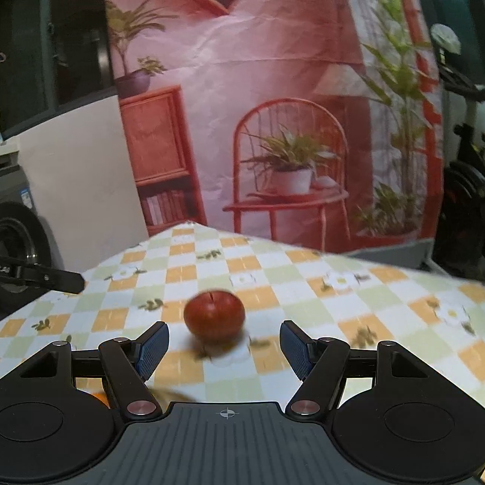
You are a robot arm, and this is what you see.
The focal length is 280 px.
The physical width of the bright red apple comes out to 0.069 metres.
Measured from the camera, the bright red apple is 0.297 metres away.
